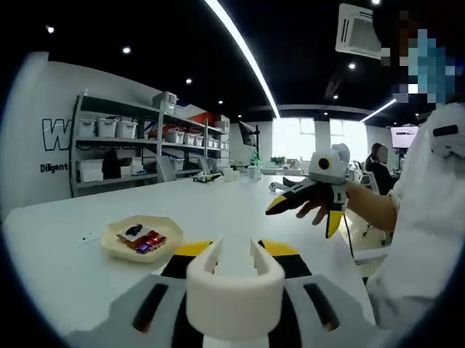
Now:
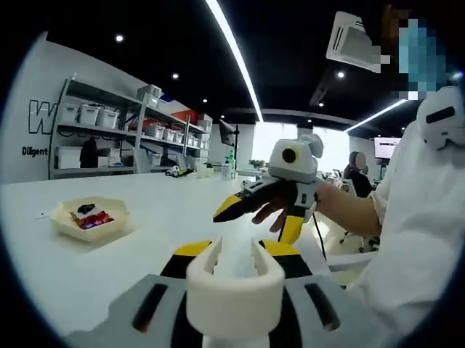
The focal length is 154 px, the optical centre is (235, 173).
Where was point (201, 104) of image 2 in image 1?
[217, 105]
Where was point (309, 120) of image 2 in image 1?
[326, 113]
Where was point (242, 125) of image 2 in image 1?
[260, 123]
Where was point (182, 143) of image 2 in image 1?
[202, 146]
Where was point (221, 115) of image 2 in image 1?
[238, 115]
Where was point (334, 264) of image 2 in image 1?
[359, 259]
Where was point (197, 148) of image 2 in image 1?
[218, 150]
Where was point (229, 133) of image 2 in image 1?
[249, 133]
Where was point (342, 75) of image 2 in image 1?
[353, 66]
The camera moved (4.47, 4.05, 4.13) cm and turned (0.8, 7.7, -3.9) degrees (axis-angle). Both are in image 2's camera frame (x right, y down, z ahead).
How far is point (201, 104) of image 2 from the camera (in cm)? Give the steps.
In image 1: (217, 105)
Lens distortion: too large to triangulate
Depth ≈ 458.7 cm
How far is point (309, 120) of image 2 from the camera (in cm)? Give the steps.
In image 1: (326, 113)
Lens distortion: too large to triangulate
Depth ≈ 496.1 cm
